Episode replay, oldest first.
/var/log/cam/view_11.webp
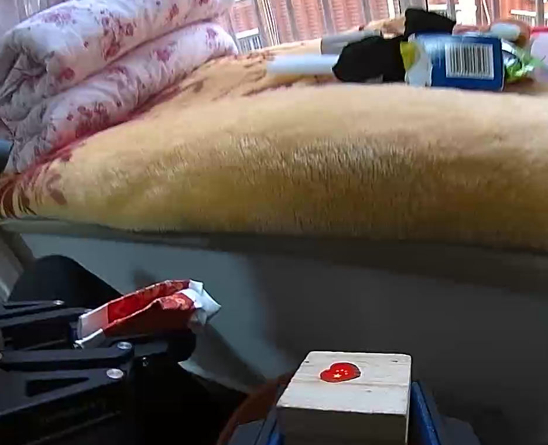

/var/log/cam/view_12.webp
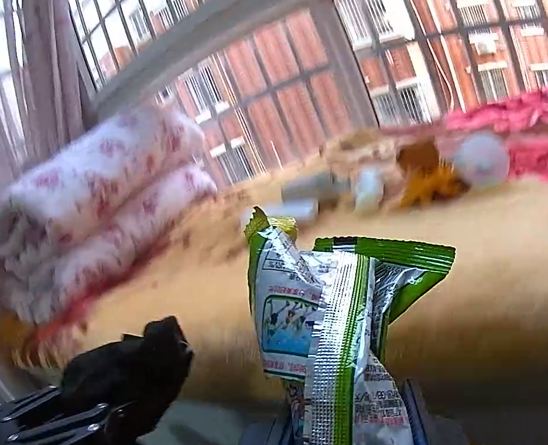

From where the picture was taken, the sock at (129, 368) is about 193 mm away.
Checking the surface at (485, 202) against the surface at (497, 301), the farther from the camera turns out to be the surface at (485, 202).
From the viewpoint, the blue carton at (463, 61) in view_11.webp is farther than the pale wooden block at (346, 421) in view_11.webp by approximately 160 mm.
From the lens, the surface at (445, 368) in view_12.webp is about 173 mm away.
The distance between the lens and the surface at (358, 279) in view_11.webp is 245 mm.
